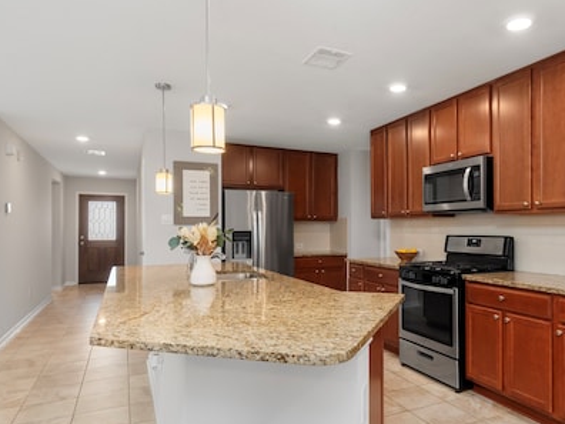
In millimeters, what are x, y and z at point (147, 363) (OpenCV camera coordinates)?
(-1043, 1200, 3797)

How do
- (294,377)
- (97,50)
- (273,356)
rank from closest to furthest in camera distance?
(273,356), (294,377), (97,50)

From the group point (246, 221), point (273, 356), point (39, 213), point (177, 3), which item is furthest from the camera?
point (39, 213)

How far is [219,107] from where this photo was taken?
1.89 metres

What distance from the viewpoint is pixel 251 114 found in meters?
4.38

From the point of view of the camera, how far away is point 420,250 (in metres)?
4.54

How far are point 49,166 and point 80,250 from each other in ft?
8.38

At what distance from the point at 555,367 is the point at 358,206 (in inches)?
149

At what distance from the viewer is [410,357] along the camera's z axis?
11.8ft

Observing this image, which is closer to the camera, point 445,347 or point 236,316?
point 236,316

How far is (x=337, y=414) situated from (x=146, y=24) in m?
2.17

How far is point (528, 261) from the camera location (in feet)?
10.5

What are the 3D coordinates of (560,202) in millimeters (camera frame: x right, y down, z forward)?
(1736, -62, 2616)

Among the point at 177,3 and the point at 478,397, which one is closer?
the point at 177,3

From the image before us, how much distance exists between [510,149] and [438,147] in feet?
2.68

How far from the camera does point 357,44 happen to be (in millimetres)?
2661

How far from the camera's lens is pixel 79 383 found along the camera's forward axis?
371 cm

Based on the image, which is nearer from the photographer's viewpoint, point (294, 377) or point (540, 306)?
point (294, 377)

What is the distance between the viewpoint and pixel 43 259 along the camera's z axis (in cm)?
724

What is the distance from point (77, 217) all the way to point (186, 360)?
912 centimetres

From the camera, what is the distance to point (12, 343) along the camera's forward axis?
5068 mm

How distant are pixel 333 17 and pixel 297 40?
0.36 meters

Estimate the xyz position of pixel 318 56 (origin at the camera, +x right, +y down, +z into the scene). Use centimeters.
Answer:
(24, -98, 285)
